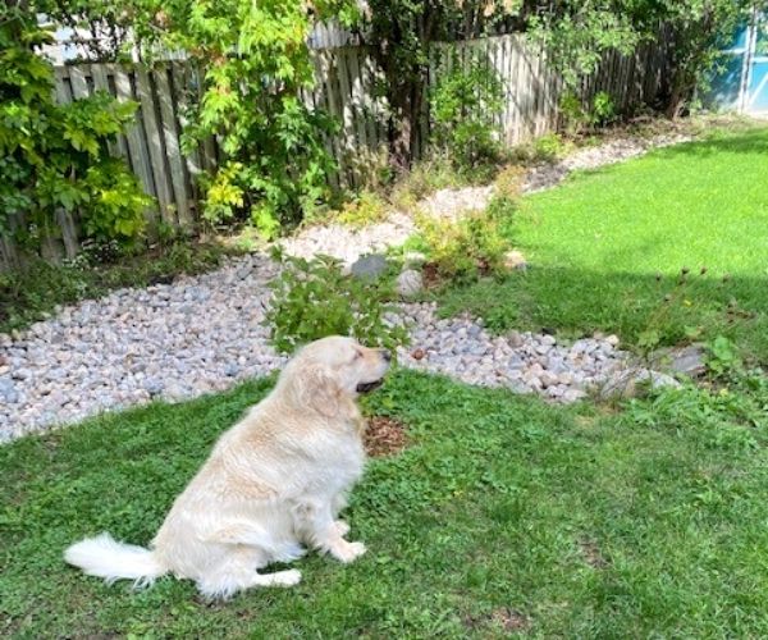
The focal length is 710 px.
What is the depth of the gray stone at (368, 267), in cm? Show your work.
Edges: (350, 266), (387, 266)
Physical size ≈ 35.1 cm
Apparent size = 387 − 350 = 37 px
Distance from the camera = focal length × physical size / apparent size = 710 × 35.1 / 37 = 673.5 cm
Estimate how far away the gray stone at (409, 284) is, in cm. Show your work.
Edges: (409, 268), (409, 297)
Physical size ≈ 26.2 cm
Apparent size = 297 − 268 = 29 px
Distance from the camera = focal length × physical size / apparent size = 710 × 26.2 / 29 = 641.4 cm
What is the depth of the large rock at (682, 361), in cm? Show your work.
Edges: (659, 359), (705, 359)
Physical size ≈ 30.3 cm
Apparent size = 705 − 659 = 46 px
Distance from the camera = focal length × physical size / apparent size = 710 × 30.3 / 46 = 467.7 cm
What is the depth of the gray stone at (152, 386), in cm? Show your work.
Edges: (143, 387), (164, 387)
Physical size ≈ 14.6 cm
Apparent size = 164 − 143 = 21 px
Distance from the camera = focal length × physical size / apparent size = 710 × 14.6 / 21 = 493.6 cm
